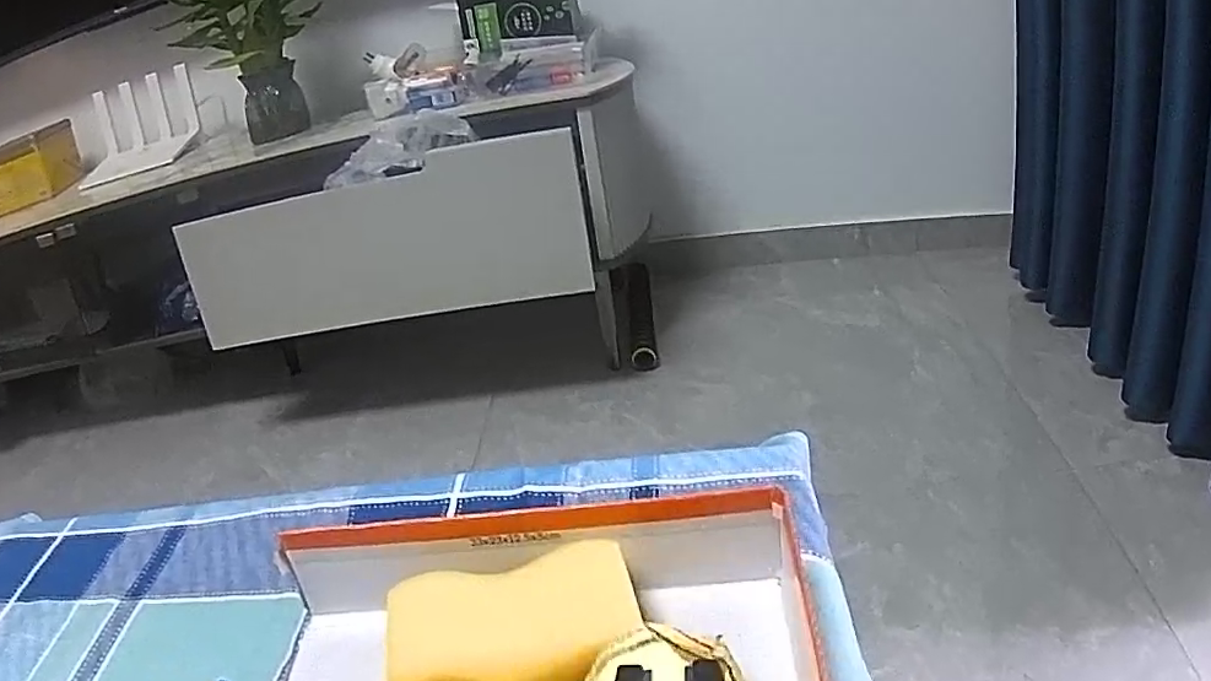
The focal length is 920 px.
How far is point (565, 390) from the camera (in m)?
1.387
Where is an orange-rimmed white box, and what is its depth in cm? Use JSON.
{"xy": [714, 560], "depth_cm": 38.5}
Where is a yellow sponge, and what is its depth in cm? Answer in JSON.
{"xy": [469, 643], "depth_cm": 33.7}
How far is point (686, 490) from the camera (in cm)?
46.5
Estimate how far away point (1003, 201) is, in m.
1.624
